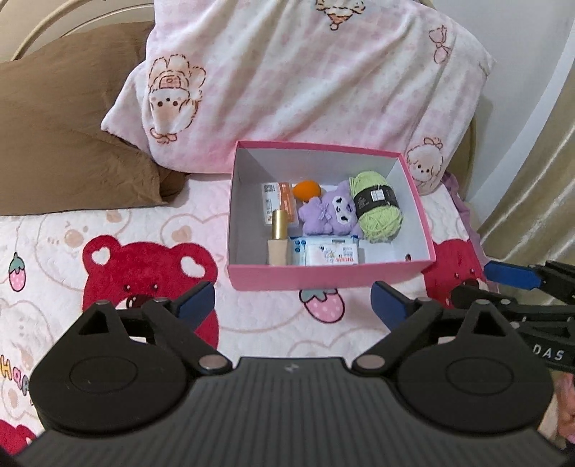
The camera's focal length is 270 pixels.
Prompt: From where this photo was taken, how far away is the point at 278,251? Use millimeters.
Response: 381

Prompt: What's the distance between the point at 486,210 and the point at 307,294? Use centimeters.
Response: 91.7

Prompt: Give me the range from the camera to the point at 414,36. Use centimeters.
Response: 32.5

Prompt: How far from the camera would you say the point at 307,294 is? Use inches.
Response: 15.8

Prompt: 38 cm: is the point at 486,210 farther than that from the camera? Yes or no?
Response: Yes.

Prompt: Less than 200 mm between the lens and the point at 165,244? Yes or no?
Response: No.

